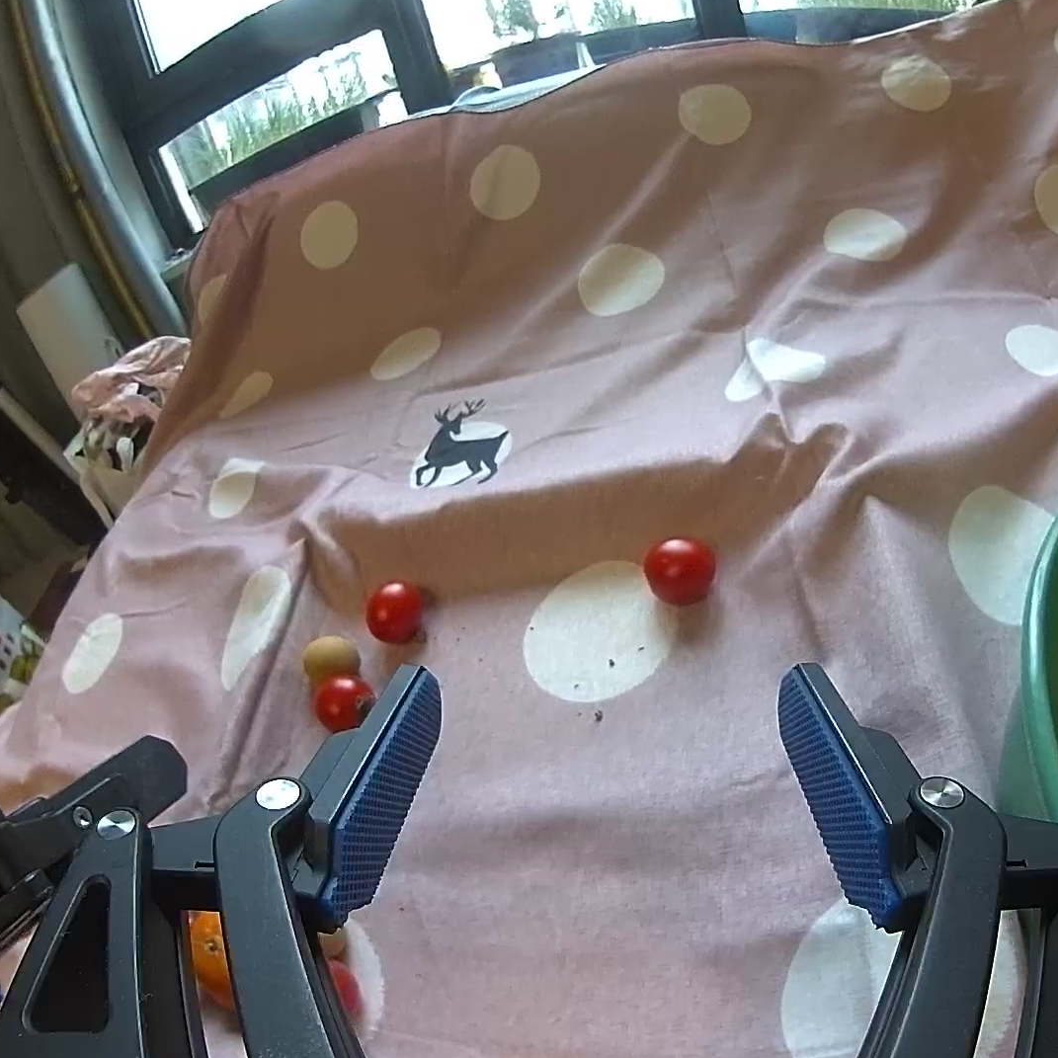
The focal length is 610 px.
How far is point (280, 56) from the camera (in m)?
0.790
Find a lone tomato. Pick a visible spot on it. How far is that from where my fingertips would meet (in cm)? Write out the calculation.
Where the fingertips would meet: pixel (620, 682), depth: about 12.9 cm
Lone tomato: pixel (680, 570), depth: about 24.3 cm
Forward = object depth - fingertip depth = 24.3 - 12.9 = 11.4 cm
Right of the fingertips: about 2.5 cm
Down from the fingertips: about -1.4 cm
Distance = sqrt(forward^2 + right^2 + down^2) = sqrt(11.4^2 + 2.5^2 + (-1.4)^2) = 11.8 cm
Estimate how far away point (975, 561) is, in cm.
22.0
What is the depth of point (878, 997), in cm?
11.5
